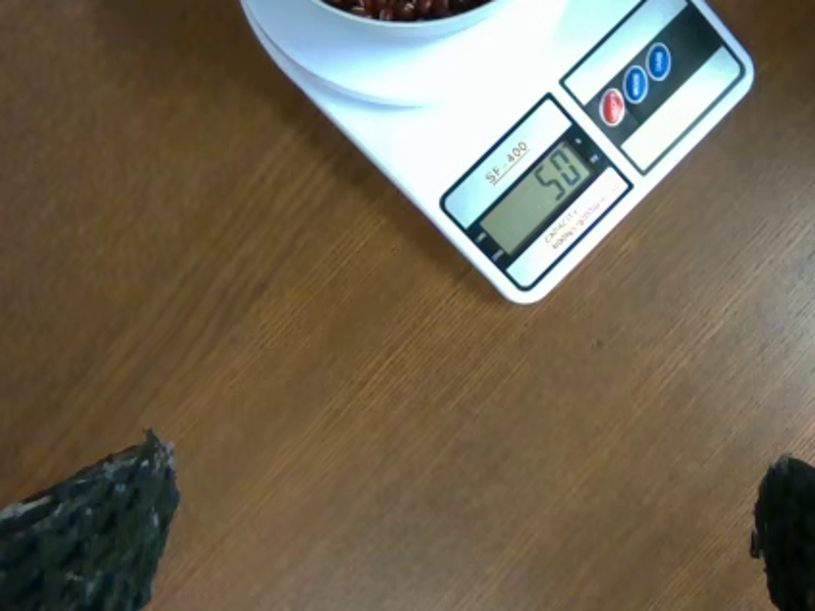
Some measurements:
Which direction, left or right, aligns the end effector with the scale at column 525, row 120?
right
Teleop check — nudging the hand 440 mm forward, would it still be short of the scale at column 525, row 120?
no
